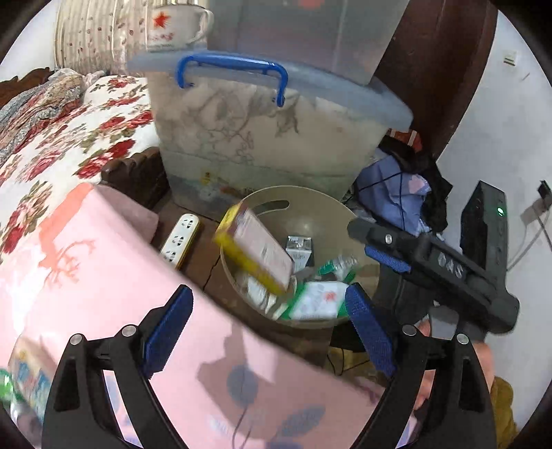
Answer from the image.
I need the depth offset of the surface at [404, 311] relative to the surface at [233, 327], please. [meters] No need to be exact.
0.32 m
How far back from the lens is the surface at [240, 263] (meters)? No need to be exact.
0.25 m
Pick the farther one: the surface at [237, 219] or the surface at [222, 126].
The surface at [222, 126]
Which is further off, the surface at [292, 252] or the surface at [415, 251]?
The surface at [292, 252]
